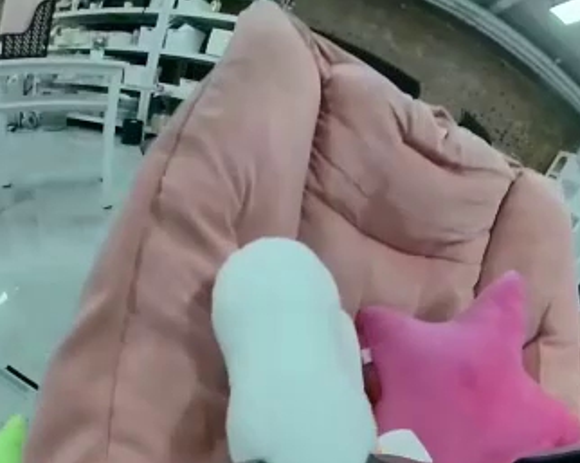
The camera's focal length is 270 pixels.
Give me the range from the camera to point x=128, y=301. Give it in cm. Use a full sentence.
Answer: The camera is separated from point x=128, y=301 by 15 cm.
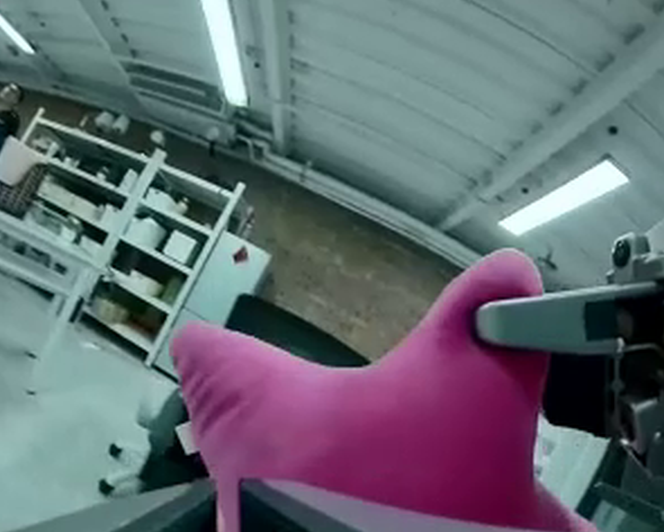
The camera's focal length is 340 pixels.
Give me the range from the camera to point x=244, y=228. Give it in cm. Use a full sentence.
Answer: The camera is separated from point x=244, y=228 by 364 cm.
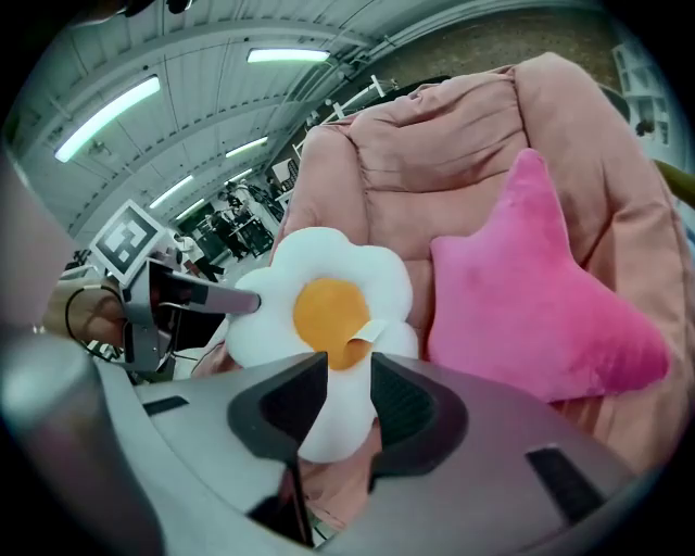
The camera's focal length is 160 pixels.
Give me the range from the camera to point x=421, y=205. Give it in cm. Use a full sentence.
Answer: The camera is separated from point x=421, y=205 by 31 cm.
